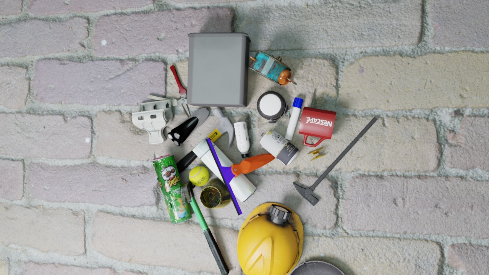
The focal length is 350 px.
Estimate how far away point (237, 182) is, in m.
1.07
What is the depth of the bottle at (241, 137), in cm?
112.4
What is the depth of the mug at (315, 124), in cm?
105.6
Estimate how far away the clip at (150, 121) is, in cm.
117.2
